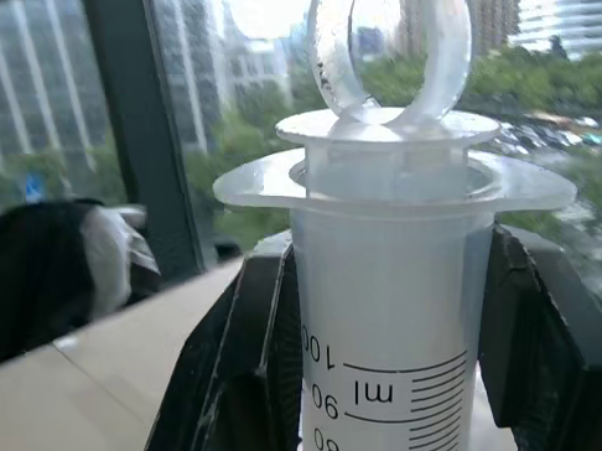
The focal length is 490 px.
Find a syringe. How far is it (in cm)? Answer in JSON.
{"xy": [388, 195], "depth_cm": 7.4}
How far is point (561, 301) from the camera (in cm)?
6.8
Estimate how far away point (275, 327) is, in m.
0.070
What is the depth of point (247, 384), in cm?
6.0
